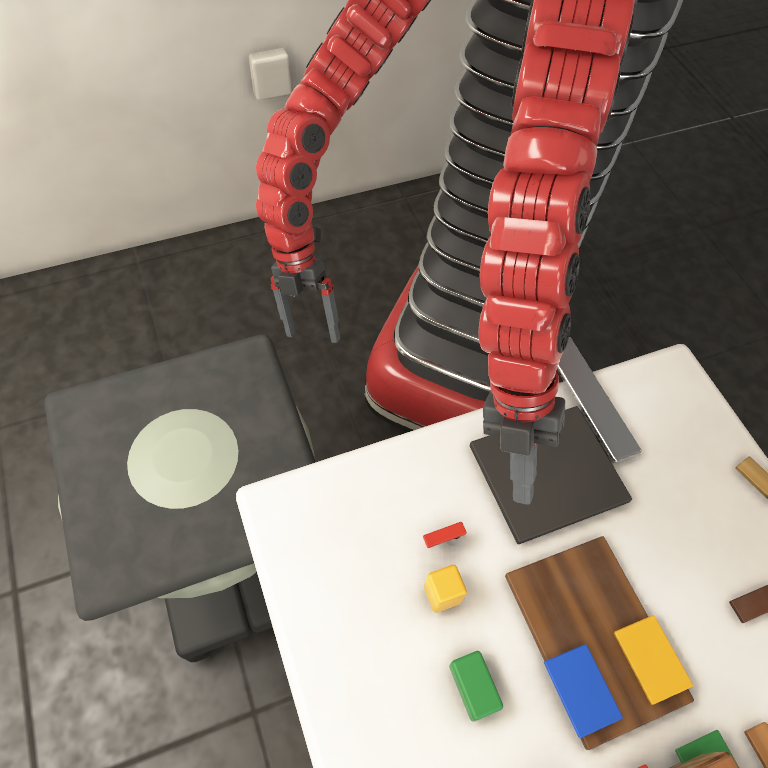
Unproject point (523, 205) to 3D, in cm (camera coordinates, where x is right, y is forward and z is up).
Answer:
(12.4, 60.5, 15.9)

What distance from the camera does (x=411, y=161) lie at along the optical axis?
227.5 centimetres

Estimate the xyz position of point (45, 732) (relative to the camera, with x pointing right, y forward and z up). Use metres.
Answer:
(-0.724, 1.451, -0.746)

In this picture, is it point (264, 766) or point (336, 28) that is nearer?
point (336, 28)

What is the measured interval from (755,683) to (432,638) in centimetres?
40.6

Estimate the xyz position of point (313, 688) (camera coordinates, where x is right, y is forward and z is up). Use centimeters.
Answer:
(-8.5, 82.2, -36.9)

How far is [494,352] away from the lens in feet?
2.201

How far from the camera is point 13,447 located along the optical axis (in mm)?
1780

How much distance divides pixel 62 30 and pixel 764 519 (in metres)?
1.712

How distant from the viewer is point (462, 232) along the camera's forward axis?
1484mm

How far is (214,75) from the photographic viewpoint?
69.43 inches

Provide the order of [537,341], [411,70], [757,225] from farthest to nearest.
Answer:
[757,225] > [411,70] > [537,341]

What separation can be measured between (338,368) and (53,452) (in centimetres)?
91.8

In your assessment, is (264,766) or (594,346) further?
(594,346)

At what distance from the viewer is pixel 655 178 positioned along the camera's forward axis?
240.5cm

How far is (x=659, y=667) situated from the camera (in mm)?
835

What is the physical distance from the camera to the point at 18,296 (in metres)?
2.027

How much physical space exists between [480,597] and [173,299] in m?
1.486

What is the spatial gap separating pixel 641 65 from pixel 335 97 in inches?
20.01

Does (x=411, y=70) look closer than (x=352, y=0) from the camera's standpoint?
No

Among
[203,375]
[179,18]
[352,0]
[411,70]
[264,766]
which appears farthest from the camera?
[411,70]

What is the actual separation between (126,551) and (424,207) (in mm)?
1585

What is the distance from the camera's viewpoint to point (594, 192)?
1.351 m
